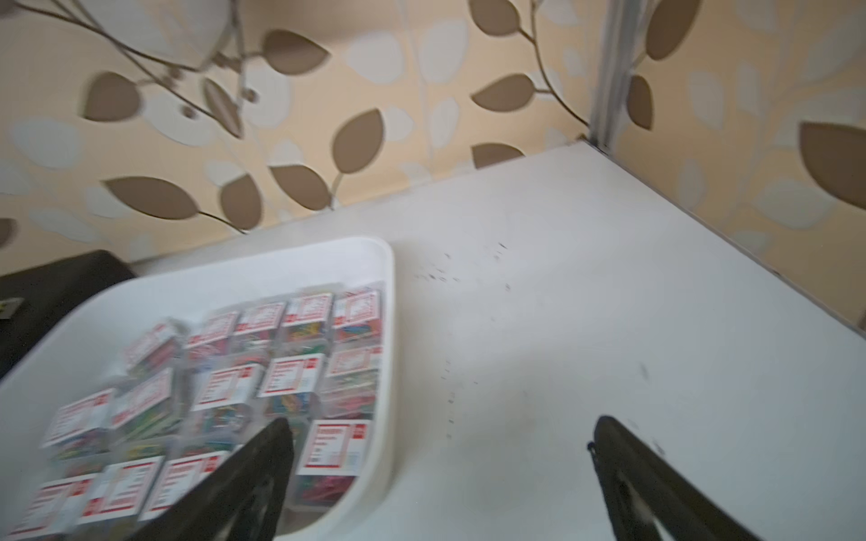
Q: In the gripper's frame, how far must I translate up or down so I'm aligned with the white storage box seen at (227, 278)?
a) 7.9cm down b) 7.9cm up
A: a)
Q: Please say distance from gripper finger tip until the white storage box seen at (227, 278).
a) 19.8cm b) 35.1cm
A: b)
